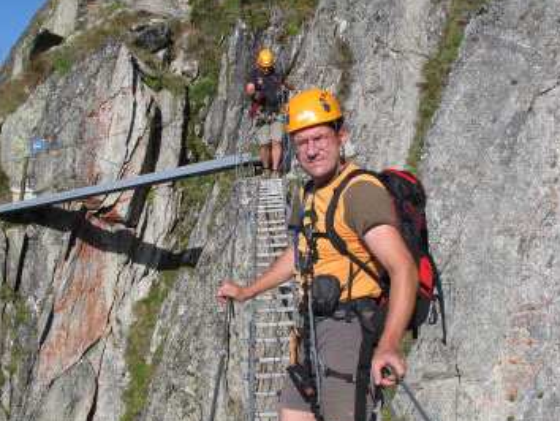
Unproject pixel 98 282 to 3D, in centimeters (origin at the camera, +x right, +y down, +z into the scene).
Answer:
(-533, 213, 1737)

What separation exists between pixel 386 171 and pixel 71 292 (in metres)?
13.6

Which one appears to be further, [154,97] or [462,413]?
[154,97]

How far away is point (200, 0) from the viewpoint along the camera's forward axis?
20.6 metres

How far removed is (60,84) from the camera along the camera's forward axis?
1845cm

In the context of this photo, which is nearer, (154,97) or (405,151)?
(405,151)

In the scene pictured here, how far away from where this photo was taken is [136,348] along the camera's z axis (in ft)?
56.2

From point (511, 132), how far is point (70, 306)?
12.3 meters

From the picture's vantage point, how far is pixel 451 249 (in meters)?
11.4

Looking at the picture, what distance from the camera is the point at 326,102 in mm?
4855

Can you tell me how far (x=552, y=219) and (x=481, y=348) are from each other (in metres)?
2.59

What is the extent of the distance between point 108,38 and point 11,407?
1121 cm

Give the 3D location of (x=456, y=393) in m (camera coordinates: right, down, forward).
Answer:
(3.15, 3.28, 10.57)

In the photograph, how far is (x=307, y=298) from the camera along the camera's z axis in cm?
524

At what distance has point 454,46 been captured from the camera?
44.5ft

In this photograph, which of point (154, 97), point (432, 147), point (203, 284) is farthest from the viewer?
point (154, 97)

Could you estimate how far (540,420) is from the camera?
9.94 meters

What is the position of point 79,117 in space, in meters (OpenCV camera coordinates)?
(-5.79, -2.64, 17.45)

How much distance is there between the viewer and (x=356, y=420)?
456cm

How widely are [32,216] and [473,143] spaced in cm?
1177

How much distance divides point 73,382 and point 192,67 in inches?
411

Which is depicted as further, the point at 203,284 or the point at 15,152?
the point at 15,152

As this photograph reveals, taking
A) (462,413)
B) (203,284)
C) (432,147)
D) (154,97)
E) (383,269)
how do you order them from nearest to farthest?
1. (383,269)
2. (462,413)
3. (432,147)
4. (203,284)
5. (154,97)
